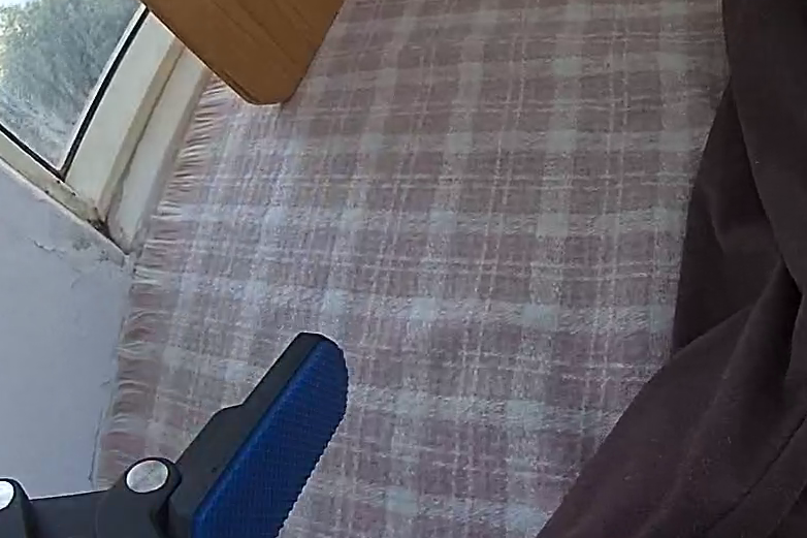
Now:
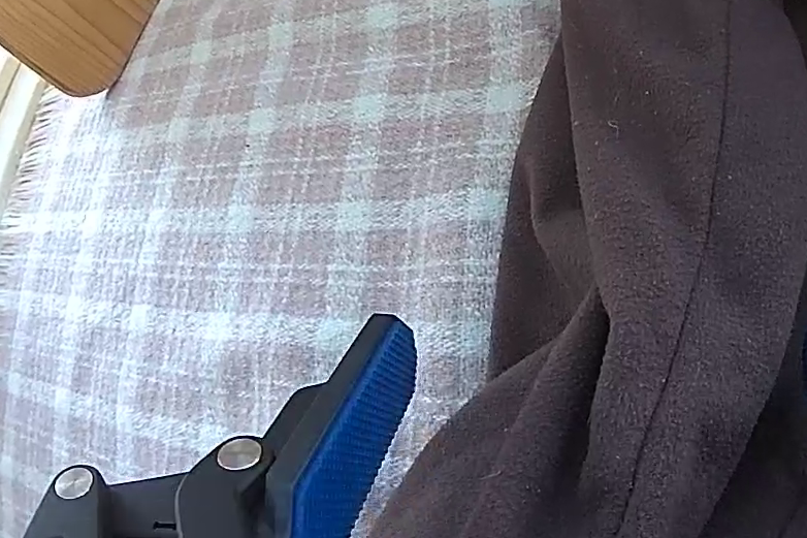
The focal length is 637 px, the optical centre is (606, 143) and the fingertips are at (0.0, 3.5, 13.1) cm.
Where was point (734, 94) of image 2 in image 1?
out of view
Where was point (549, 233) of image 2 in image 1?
[730, 241]
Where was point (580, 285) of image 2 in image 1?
[761, 275]
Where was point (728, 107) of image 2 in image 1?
out of view
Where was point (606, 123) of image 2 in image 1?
[782, 165]
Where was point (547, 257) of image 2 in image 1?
[728, 258]
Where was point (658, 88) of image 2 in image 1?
out of view
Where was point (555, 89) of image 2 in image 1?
[724, 136]
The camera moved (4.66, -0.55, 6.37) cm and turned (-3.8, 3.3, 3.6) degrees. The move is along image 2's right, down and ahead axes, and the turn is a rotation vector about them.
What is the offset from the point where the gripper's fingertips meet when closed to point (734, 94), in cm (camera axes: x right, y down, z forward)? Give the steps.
Same point in image 1: out of view, so can't triangulate
Depth ≈ 13.8 cm
Right of the camera = (x - centre x) * depth / focal length = (734 - 606) * 13.8 / 637 = 2.8 cm
Down from the camera = (y - centre y) * depth / focal length = (94 - 143) * 13.8 / 637 = -1.1 cm
From the fingertips = (right, down, depth) - fingertips = (2.8, -1.1, 13.8) - (0.0, 3.5, 13.1) = (2.8, -4.6, 0.7) cm
Is that point where the fingertips would close? no
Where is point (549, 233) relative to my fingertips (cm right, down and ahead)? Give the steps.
Same point in image 1: (730, 241)
Lens distortion: small
With the camera's turn undone = (730, 241) rotated by (3.8, -3.3, -3.6) degrees = (696, 191)
Parallax in x = 696 - 549 = 147 px
Pixels from centre = 696 - 606 = 90 px
Depth = (focal length * move right - pixels from centre * move ahead) / parallax = (637 * 4.66 - 90 * 6.37) / 147 = (2968.42 - 573.3) / 147 = 2395.12 / 147 = 16.3 cm
Right of the camera = (x - centre x) * depth / focal length = (549 - 606) * 16.3 / 637 = -1.5 cm
Down from the camera = (y - centre y) * depth / focal length = (233 - 143) * 16.3 / 637 = 2.3 cm
From the fingertips = (right, down, depth) - fingertips = (-1.5, 2.3, 16.3) - (0.0, 3.5, 13.1) = (-1.5, -1.2, 3.2) cm
Is that point where the fingertips would close? no
